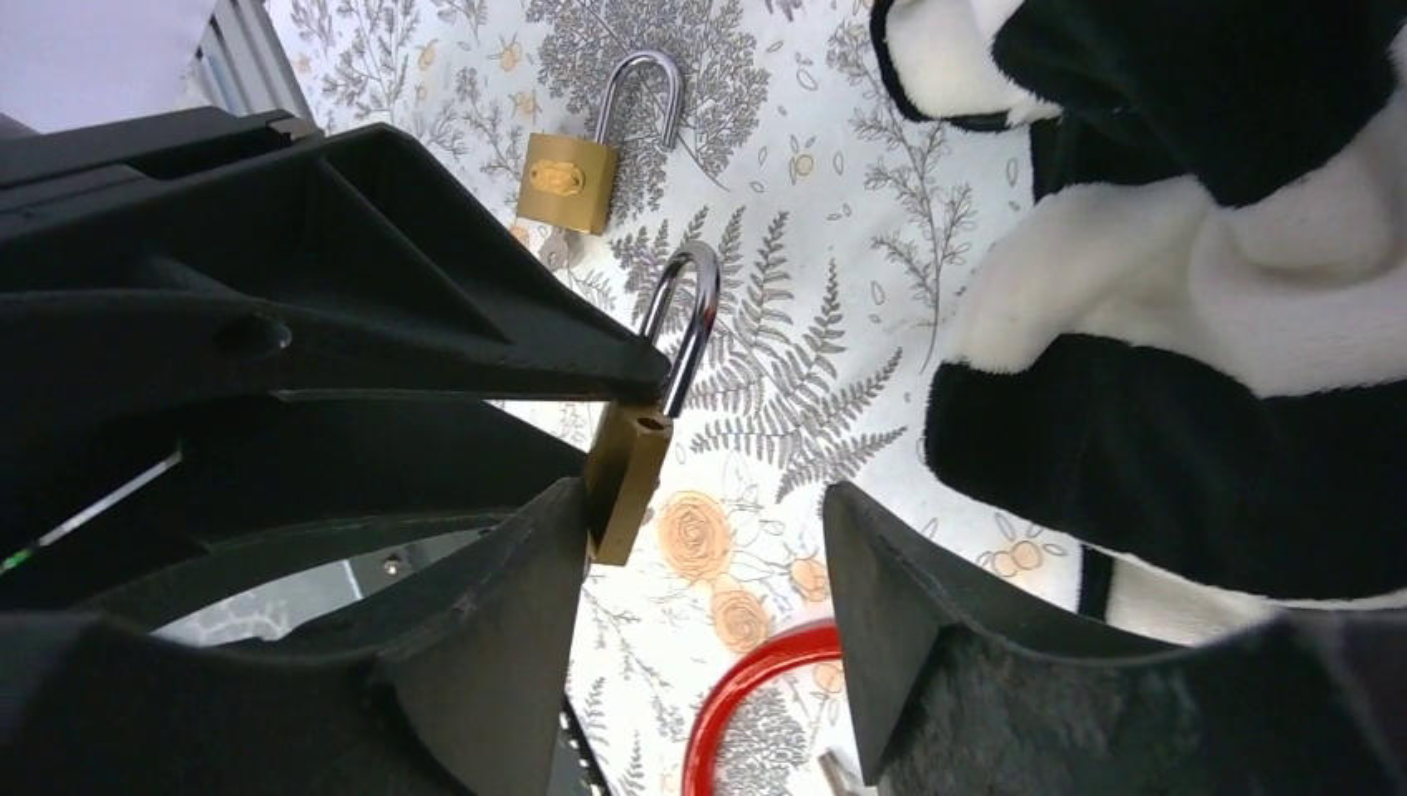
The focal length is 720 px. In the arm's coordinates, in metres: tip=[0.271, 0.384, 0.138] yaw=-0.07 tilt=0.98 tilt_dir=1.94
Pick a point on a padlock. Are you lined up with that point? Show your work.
Padlock: at (628, 481)
Where the gripper would land if lowered straight down: (907, 448)
Error right in the picture: about -0.010 m
Error up in the picture: about 0.004 m
Picture right, in the arm's axes = (cos(yaw), sin(yaw)) = (cos(-0.07), sin(-0.07)) = (0.998, -0.070)
Picture up, in the arm's axes = (-sin(yaw), cos(yaw)) = (0.070, 0.998)
Move = error right * picture right + error up * picture up = -0.010 * (0.998, -0.070) + 0.004 * (0.070, 0.998) = (-0.010, 0.005) m
New position = tip + move = (0.271, 0.384) + (-0.010, 0.005) = (0.261, 0.389) m
Distance to move = sqrt((-0.010)^2 + 0.005^2) = 0.011 m
Lined up (within 0.02 m)? 0.011 < 0.02, so yes
